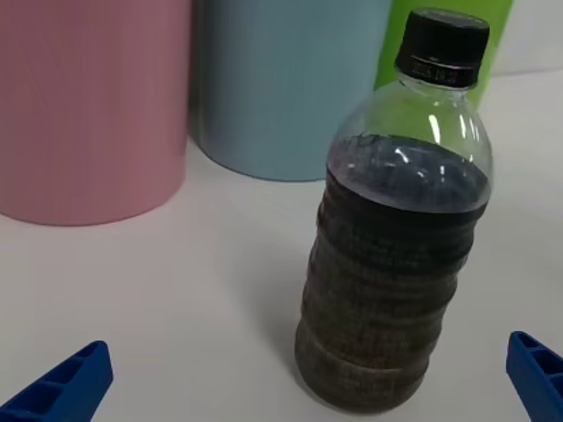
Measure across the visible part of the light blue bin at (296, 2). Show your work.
Physical span ≈ 14.6 cm
Opposite edges: (198, 13), (381, 42)
Apparent span = sqrt((381 - 198)^2 + (42 - 13)^2) = 185 px
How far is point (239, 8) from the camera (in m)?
0.379
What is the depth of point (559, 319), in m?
0.334
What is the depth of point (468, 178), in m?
0.200
